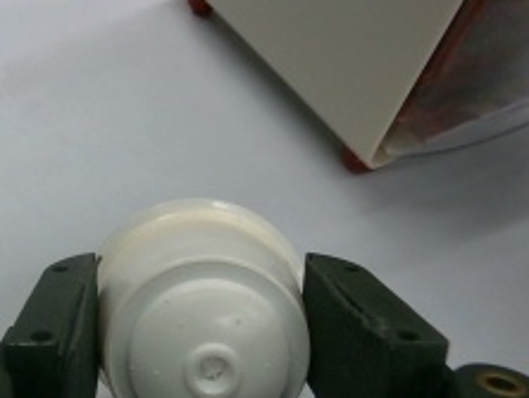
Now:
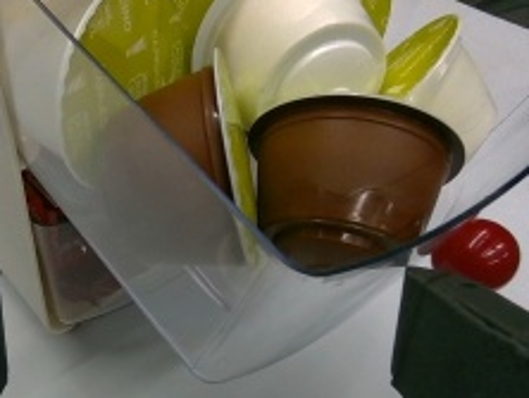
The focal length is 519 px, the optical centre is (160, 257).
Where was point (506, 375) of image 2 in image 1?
on the gripper
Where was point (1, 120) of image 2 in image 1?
out of view
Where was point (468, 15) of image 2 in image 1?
out of view
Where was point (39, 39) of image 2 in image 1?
out of view
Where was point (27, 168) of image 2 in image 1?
out of view
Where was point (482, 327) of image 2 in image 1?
on the gripper
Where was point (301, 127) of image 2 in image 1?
out of view
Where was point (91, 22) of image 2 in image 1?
out of view
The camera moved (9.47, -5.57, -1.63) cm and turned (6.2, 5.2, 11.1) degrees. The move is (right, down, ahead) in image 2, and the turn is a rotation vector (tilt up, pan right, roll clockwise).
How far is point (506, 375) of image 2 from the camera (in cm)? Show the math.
Match in image 1: it moves with the camera, so can't triangulate
Depth by eye ~ 7.1 cm
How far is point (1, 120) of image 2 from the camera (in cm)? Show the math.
Match in image 1: out of view, so can't triangulate
Depth by eye ~ 13.5 cm
